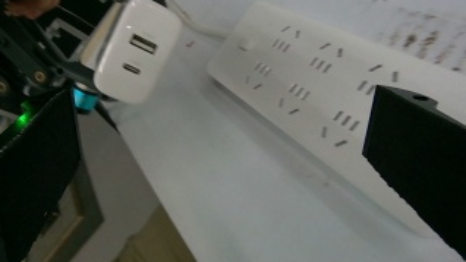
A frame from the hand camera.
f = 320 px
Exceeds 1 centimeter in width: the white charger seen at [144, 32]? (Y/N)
Y
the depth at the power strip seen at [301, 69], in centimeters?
24.3 centimeters
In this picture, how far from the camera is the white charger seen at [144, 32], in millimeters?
146 millimeters
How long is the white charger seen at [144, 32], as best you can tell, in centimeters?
4.9 centimeters
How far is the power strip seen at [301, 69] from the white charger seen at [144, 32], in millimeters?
144 millimeters
